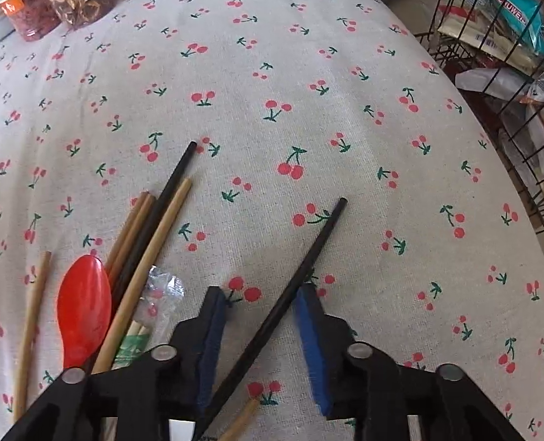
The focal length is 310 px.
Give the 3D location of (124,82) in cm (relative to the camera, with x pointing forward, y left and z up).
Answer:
(16.6, 9.4, 8.9)

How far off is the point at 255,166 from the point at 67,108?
137 millimetres

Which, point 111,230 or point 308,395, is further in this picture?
point 111,230

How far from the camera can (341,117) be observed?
15.5 cm

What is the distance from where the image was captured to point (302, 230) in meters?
0.14

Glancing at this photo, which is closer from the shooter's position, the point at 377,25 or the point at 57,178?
the point at 57,178

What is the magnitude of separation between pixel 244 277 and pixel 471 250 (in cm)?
11.1

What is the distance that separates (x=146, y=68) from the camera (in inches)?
6.65

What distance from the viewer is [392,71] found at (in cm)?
16.7

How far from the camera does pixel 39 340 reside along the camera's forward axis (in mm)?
116

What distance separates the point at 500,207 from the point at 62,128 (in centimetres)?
26.5

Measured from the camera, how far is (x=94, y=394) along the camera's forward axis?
2.48 inches

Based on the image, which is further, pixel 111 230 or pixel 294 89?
pixel 294 89

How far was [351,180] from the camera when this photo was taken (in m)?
0.14

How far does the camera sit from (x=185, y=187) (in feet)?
0.46

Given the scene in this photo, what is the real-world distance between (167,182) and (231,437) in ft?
0.40

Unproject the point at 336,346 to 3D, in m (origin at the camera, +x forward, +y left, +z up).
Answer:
(0.084, -0.019, -0.037)

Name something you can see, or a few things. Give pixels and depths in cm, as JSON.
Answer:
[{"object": "black chopstick", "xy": [290, 290], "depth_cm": 12.6}, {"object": "red spoon", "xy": [84, 310], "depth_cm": 11.0}]
